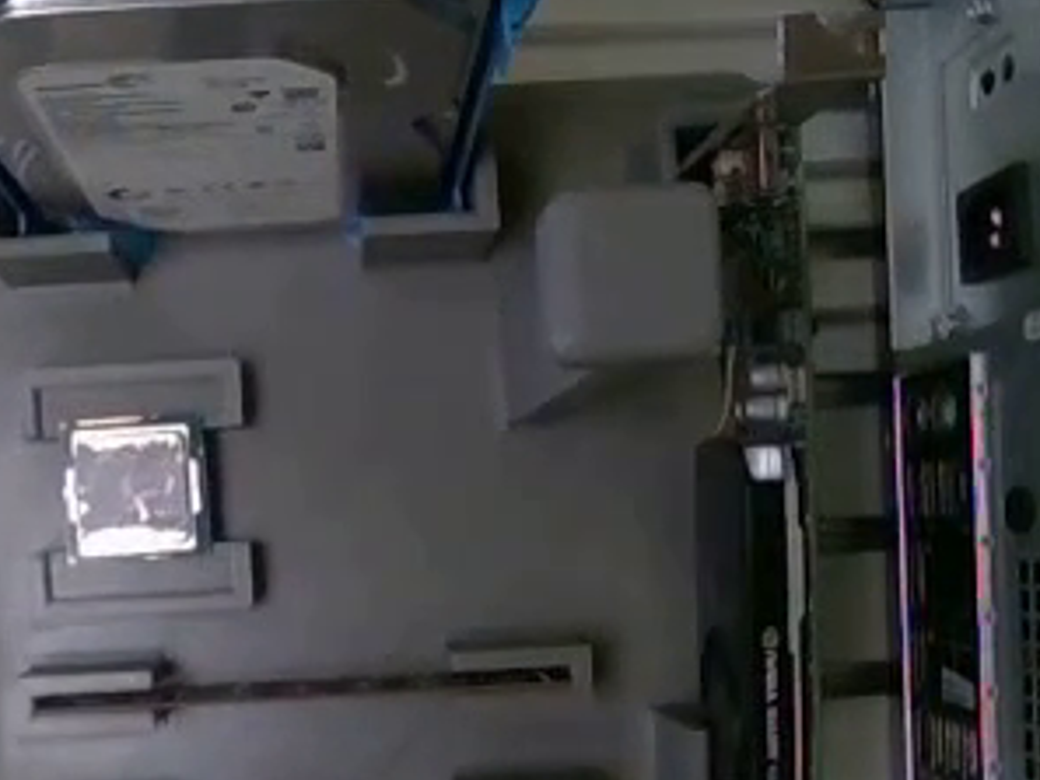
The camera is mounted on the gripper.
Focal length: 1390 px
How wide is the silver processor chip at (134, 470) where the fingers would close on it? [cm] About 3.5 centimetres.
